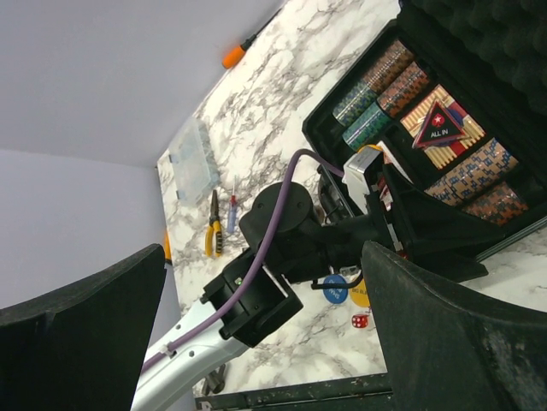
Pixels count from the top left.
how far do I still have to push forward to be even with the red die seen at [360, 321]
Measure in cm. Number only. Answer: 11.2
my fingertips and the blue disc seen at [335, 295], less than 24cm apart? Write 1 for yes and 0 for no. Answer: 0
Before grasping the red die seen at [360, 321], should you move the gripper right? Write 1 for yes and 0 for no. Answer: 1
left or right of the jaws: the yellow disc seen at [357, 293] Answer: right
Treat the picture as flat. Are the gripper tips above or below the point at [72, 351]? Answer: above
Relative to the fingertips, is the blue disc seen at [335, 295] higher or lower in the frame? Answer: lower
